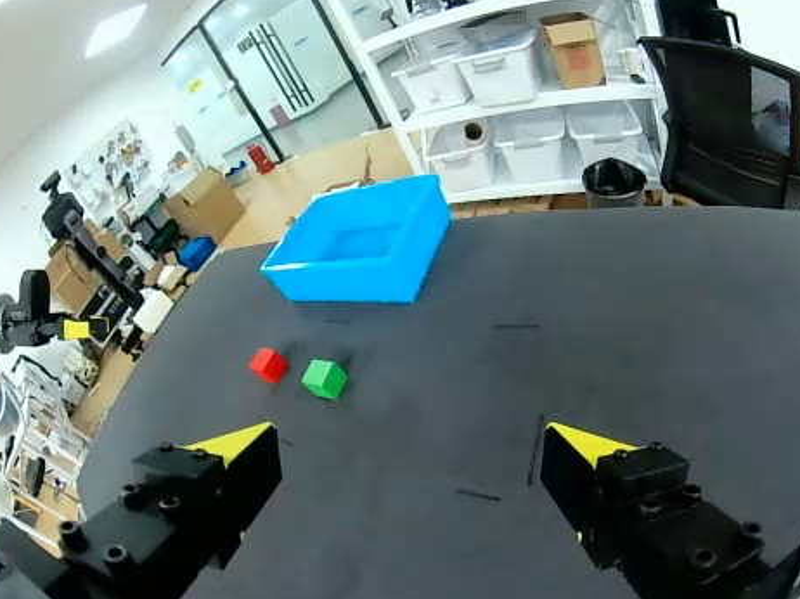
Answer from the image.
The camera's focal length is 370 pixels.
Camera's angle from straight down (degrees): 51
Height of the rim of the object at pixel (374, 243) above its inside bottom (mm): 69
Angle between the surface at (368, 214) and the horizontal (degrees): 84
